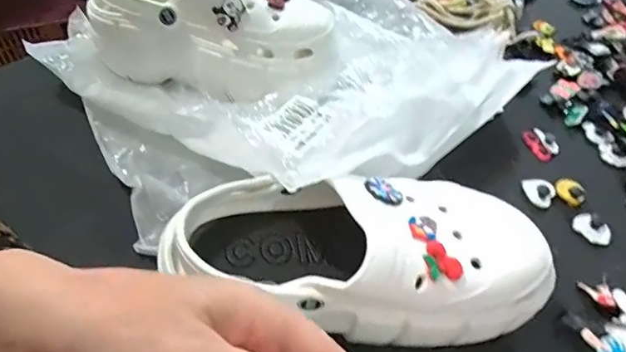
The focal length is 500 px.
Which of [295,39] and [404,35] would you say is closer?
[295,39]

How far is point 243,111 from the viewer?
0.369 meters

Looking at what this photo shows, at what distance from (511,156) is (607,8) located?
323mm

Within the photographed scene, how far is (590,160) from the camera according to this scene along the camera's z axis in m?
0.493

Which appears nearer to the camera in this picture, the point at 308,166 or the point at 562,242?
the point at 308,166

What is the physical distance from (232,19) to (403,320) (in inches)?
11.43

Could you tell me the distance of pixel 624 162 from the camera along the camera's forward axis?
0.485 meters

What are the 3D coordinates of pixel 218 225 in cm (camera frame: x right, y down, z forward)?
(-6.7, 3.4, 34.5)

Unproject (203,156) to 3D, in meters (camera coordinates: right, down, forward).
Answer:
(-0.095, -0.017, 0.420)

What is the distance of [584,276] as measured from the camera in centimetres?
40.9

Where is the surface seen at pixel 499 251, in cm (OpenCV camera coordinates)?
(11.8, 4.8, 32.8)

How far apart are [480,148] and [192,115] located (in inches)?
10.80

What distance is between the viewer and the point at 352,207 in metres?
0.304

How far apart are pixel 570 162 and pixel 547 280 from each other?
19.9cm

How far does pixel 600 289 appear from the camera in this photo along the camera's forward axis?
0.400 metres

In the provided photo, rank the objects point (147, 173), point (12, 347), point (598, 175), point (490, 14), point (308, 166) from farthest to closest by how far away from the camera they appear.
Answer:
point (490, 14) > point (598, 175) > point (147, 173) > point (308, 166) > point (12, 347)

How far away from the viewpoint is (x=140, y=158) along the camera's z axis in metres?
0.432

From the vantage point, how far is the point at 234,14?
44.0cm

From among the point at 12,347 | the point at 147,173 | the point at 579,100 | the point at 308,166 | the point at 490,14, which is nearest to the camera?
the point at 12,347

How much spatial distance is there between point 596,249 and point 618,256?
16 millimetres

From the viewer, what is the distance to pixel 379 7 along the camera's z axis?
0.587 metres

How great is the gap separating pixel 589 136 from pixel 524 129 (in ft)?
0.205

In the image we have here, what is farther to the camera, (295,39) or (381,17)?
(381,17)
